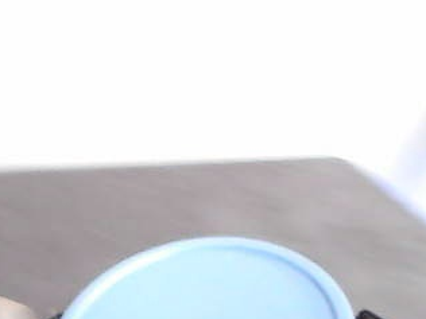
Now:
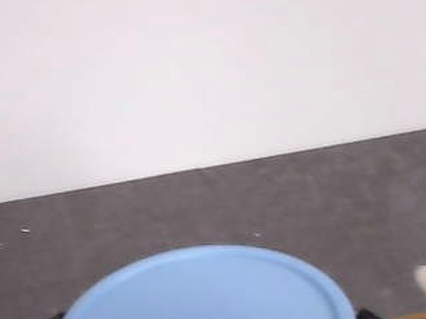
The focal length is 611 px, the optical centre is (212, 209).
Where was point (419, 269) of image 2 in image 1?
hidden
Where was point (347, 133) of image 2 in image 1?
[179, 157]
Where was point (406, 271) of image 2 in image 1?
hidden
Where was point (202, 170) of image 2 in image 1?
[52, 172]
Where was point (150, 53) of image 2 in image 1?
[20, 66]
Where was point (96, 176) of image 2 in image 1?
out of view
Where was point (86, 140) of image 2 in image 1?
out of view
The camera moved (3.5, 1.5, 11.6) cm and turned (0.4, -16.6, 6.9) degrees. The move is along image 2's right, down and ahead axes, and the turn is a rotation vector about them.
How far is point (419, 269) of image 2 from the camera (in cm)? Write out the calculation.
Match in image 1: hidden, so can't triangulate
Estimated depth ≈ 55.9 cm
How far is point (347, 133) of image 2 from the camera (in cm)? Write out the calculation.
Match in image 1: (179, 157)
Lens distortion: small
Corrected for the turn = (179, 157) rotated by (-0.4, 16.6, -6.9) degrees = (352, 154)
Disparity in y = 154 − 133 = 21 px
Pixels from centre = 154 − 209 = -55 px
Depth = (focal length × move down − pixels from centre × move ahead) ÷ disparity = (611 × 1.5 − (-55) × 11.6) ÷ 21 = (916.5 − (-638)) ÷ 21 = 1554.5 ÷ 21 = 74.0 cm
